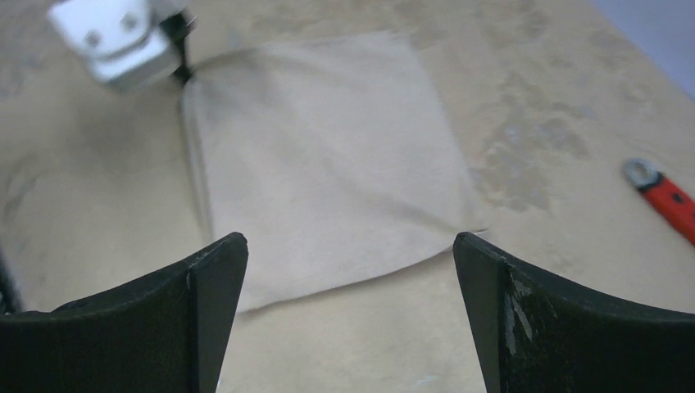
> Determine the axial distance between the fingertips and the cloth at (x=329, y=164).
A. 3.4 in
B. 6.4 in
B
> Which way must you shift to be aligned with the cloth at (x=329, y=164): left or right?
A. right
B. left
B
